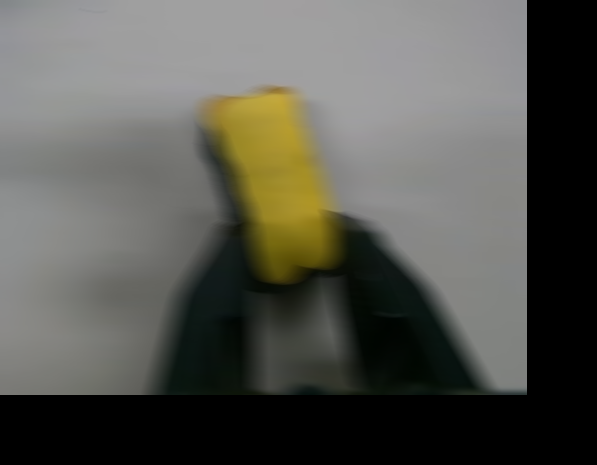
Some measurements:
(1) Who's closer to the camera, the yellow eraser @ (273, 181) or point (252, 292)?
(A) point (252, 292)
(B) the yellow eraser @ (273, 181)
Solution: (A) point (252, 292)
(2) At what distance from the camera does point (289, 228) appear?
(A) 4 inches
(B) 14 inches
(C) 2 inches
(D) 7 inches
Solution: (A) 4 inches
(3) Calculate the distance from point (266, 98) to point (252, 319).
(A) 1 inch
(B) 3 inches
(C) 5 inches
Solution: (B) 3 inches
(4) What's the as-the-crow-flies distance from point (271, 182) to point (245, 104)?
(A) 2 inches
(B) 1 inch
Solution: (B) 1 inch
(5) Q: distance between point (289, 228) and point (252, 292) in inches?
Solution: 1 inch
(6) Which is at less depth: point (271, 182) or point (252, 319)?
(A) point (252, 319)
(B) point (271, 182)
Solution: (A) point (252, 319)
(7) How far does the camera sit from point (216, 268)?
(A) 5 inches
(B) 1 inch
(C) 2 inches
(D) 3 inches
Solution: (D) 3 inches
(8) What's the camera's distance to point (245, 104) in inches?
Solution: 4 inches
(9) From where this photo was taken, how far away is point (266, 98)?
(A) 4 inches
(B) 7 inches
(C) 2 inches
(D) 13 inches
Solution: (A) 4 inches
